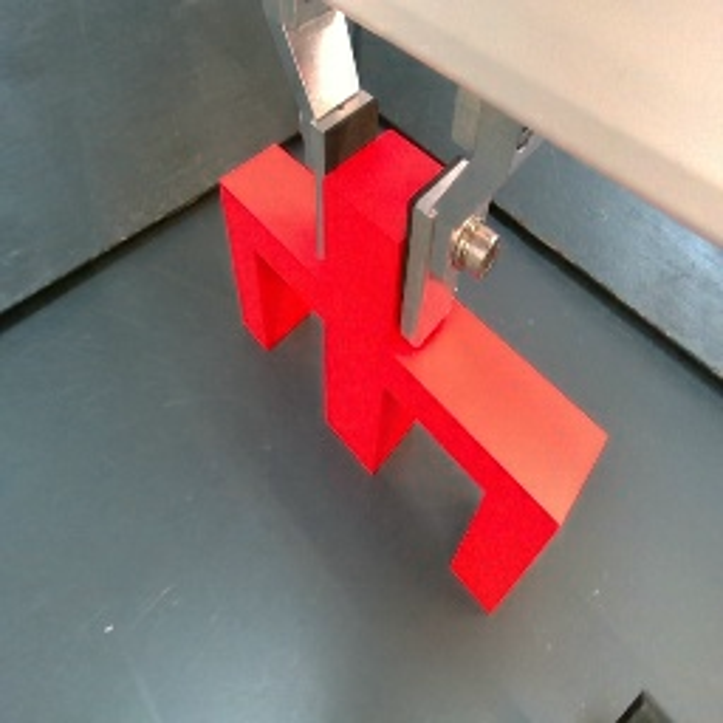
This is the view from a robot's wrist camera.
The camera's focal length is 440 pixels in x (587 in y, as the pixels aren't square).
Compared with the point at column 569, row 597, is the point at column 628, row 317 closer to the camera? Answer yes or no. no
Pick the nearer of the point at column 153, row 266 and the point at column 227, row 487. the point at column 227, row 487
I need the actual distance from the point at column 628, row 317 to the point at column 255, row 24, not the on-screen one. 26.4 cm
